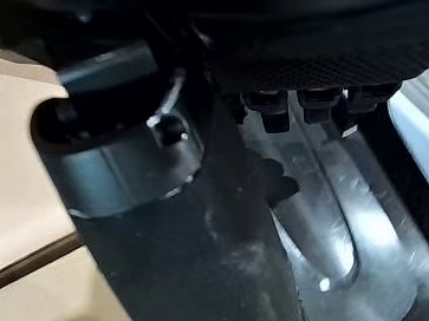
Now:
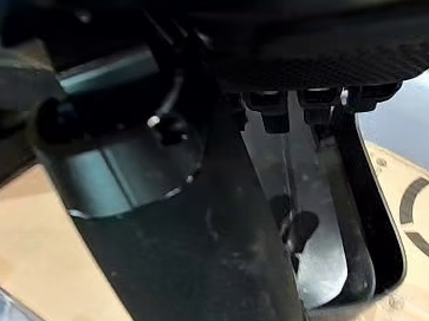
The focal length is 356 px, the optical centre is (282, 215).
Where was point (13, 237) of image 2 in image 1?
out of view
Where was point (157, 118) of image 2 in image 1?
on the gripper
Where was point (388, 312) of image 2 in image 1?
hidden
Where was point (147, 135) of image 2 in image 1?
on the gripper
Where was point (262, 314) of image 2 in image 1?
on the gripper
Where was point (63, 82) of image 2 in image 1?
on the gripper
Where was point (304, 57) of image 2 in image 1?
on the gripper
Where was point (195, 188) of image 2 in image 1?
on the gripper
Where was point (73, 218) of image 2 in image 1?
on the gripper
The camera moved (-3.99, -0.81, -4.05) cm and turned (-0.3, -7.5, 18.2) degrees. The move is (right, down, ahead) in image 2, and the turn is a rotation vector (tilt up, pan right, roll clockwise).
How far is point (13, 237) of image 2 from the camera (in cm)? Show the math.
Match in image 1: out of view, so can't triangulate
Depth ~ 27.5 cm
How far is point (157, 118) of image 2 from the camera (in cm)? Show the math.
Match in image 1: it moves with the camera, so can't triangulate
Depth ~ 5.8 cm
